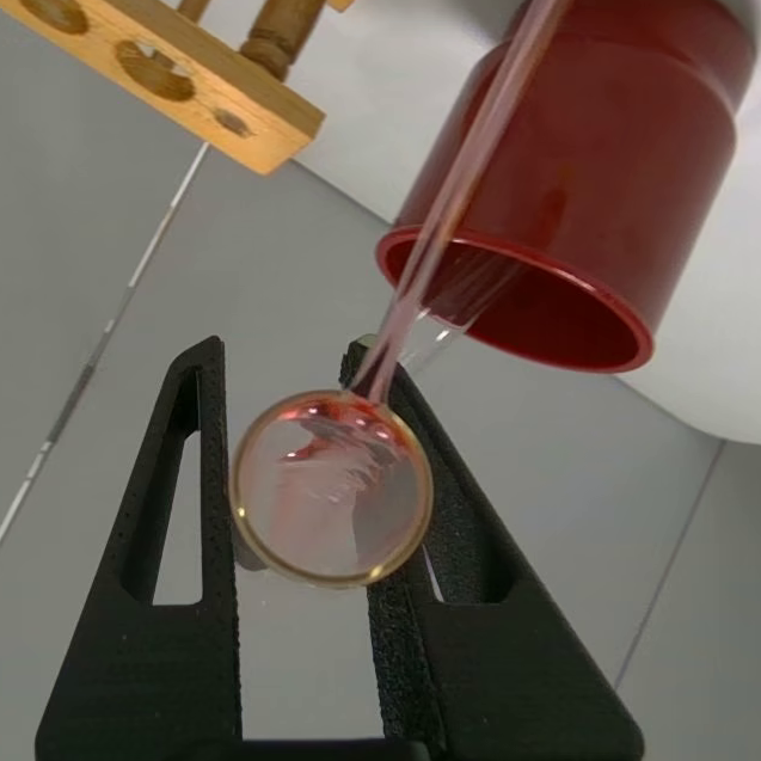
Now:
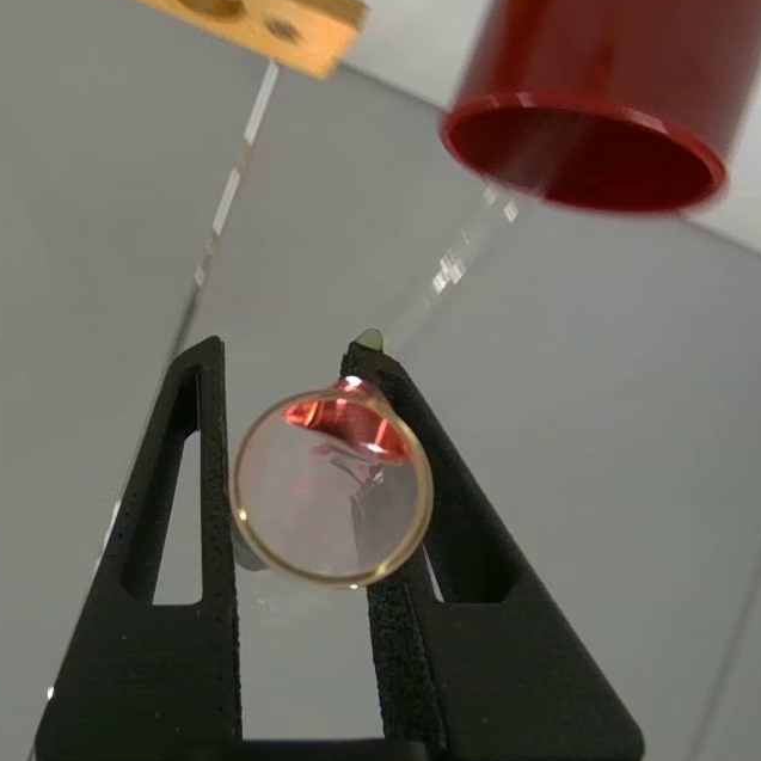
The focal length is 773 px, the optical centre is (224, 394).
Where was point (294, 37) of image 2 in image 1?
[241, 130]
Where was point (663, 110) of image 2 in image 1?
[600, 274]
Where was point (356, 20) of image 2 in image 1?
[313, 129]
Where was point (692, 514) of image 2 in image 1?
hidden
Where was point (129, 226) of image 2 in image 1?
[37, 278]
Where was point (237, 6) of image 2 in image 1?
[186, 89]
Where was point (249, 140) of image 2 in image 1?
[172, 207]
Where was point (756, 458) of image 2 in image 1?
[619, 588]
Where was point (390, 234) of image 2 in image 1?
[303, 326]
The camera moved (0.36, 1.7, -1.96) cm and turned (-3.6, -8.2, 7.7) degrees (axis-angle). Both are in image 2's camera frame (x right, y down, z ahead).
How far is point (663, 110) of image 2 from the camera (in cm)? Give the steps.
Same point in image 1: (600, 274)
Lens distortion: small
Without the rotation = (600, 274) rotated by (3.6, 8.2, -7.7) degrees = (729, 149)
Disparity in x = 729 - 663 = 66 px
Pixels from centre = 729 - 224 = 505 px
Depth = (focal length · move right - pixels from centre · move ahead) / disparity = (773 · 0.36 - 505 · (-1.96)) / 66 = (278.28 - (-989.8)) / 66 = 1268.08 / 66 = 19.2 cm
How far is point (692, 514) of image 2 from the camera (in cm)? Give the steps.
Same point in image 1: hidden, so can't triangulate
Estimated depth ≈ 49.8 cm
